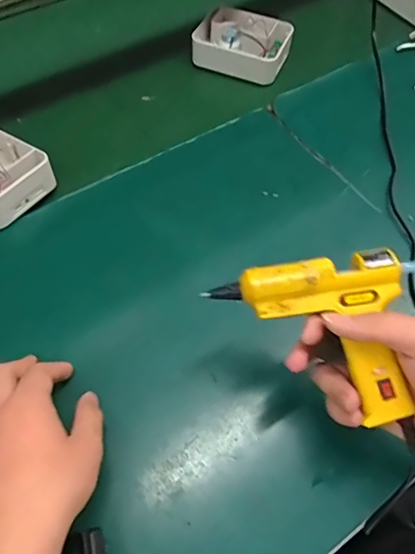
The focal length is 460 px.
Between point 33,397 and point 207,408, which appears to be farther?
point 207,408

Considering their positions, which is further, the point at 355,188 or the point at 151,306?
the point at 151,306

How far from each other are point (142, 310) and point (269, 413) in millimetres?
244

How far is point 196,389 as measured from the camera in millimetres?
613

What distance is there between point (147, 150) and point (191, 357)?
0.282 meters

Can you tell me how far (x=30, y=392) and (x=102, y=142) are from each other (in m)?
0.381

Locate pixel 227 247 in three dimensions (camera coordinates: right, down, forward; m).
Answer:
(0.026, -0.039, 0.608)

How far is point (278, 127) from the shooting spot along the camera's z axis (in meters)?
0.596

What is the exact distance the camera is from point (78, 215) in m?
0.617

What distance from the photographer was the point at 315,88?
0.678 m

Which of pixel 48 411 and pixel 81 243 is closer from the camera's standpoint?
pixel 48 411

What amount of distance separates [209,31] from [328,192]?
1.061 ft

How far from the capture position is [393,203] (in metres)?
0.551

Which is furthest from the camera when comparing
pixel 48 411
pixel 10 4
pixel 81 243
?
pixel 10 4

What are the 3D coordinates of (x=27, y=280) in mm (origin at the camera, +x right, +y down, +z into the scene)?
(-236, 5, 606)

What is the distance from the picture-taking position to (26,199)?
0.517 m

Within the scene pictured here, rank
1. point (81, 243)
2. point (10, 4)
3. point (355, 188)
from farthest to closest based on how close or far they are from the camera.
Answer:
point (10, 4), point (81, 243), point (355, 188)

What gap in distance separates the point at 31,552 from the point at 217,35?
670 millimetres

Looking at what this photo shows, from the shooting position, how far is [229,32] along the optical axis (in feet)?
2.214

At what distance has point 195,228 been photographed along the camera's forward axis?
62.0 cm

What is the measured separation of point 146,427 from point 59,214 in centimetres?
30.1

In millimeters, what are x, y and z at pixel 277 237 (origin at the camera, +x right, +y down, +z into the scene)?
(87, -49, 577)

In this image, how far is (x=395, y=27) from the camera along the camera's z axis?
78.4cm
